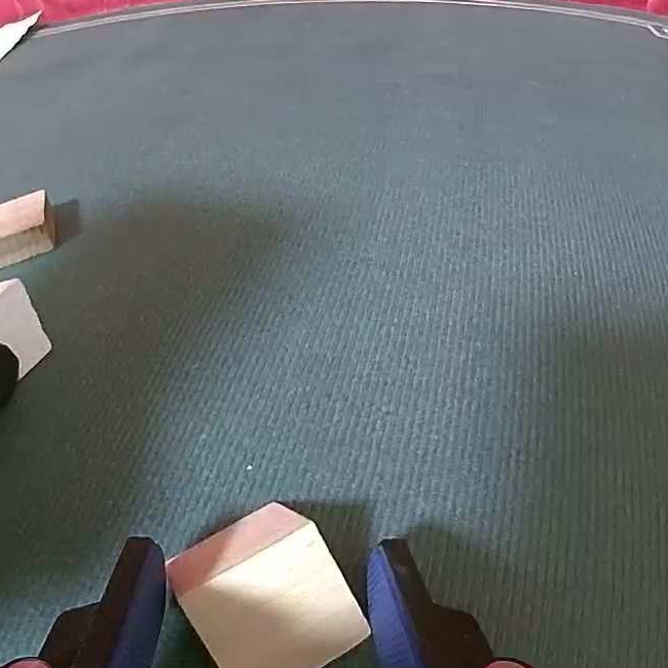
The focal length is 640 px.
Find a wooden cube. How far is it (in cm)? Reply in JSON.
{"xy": [262, 591], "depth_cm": 11.4}
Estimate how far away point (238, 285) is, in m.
0.199
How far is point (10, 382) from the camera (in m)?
0.168
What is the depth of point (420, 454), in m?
0.148
